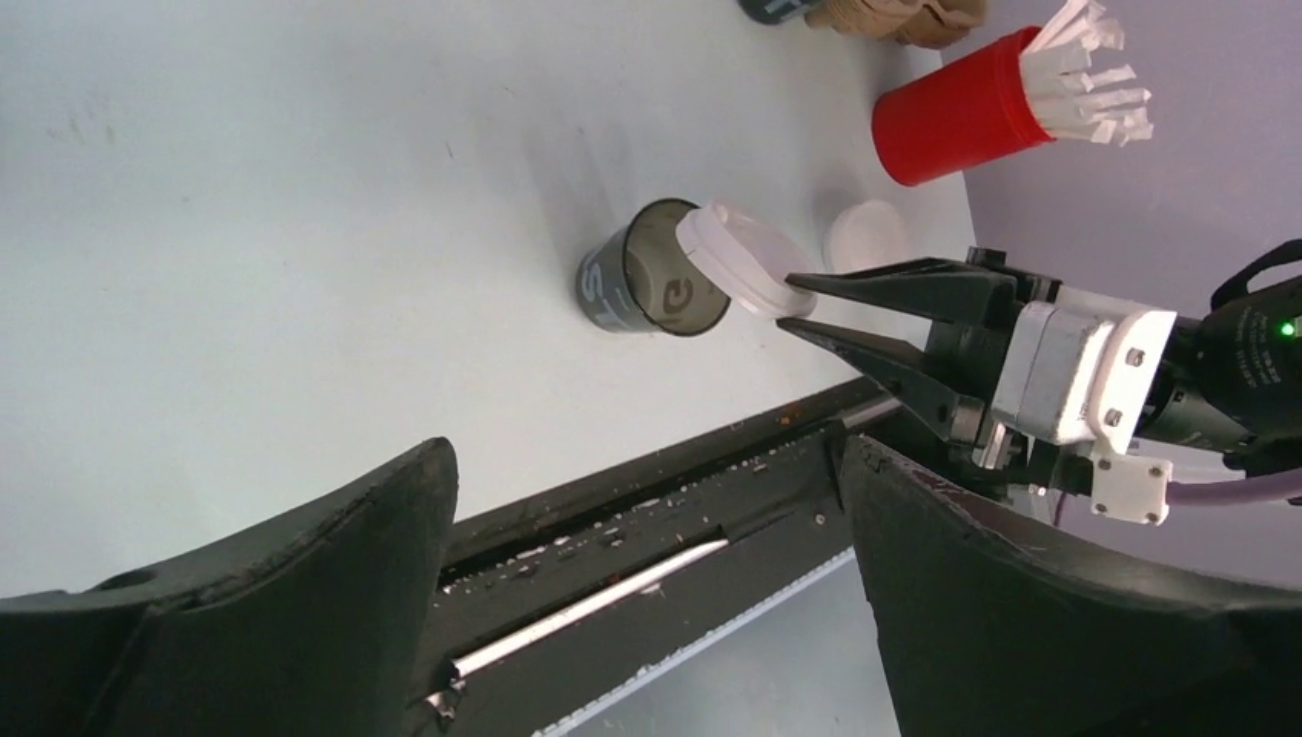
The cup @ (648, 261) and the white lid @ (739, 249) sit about 12 cm from each other.
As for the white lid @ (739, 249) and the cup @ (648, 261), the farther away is the cup.
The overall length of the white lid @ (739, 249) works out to 8 cm.
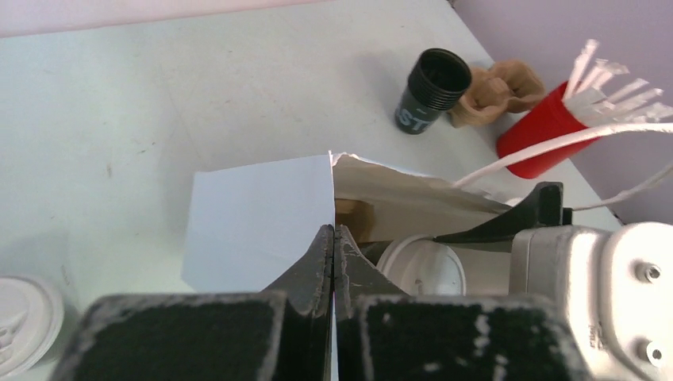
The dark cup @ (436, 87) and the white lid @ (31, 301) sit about 52 cm from each other.
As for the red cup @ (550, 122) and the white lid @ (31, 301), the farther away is the red cup.
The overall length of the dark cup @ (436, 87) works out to 14 cm.
